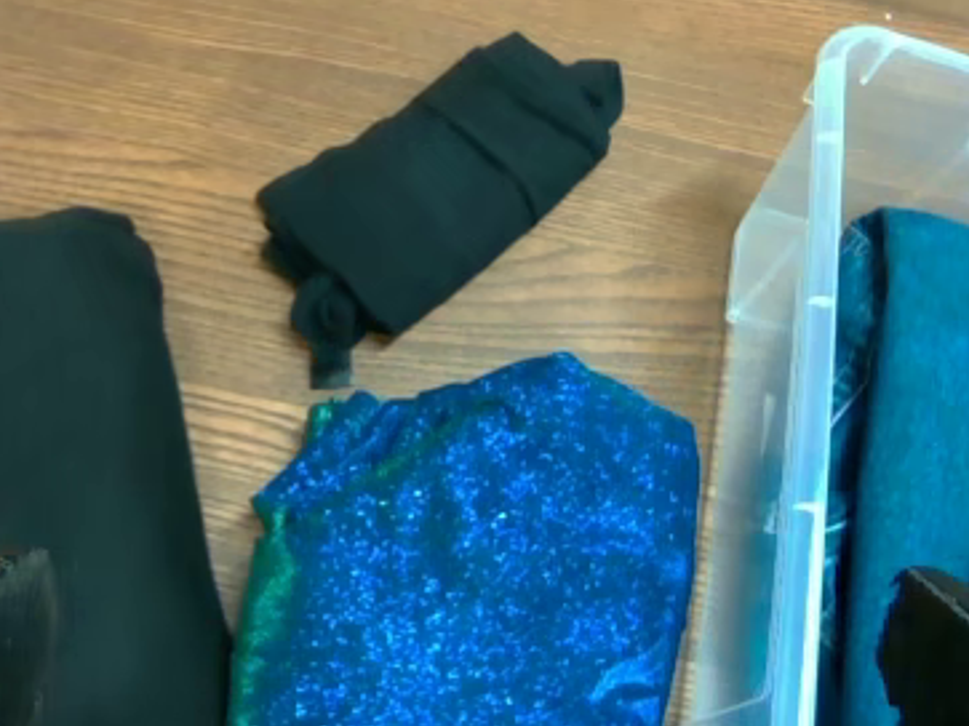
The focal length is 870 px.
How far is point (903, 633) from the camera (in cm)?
9.2
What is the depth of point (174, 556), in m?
0.328
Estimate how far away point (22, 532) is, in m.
0.318
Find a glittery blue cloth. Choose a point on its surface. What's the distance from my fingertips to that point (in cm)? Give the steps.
Where the fingertips would meet: at (457, 597), depth ≈ 9.5 cm
Glittery blue cloth: at (471, 580), depth ≈ 32.0 cm
Forward = object depth − fingertip depth = 32.0 − 9.5 = 22.5 cm
Right of the fingertips ≈ 0.3 cm
Down from the fingertips ≈ 7.3 cm
Distance = √(forward² + right² + down²) = √(22.5² + 0.3² + 7.3²) = 23.7 cm
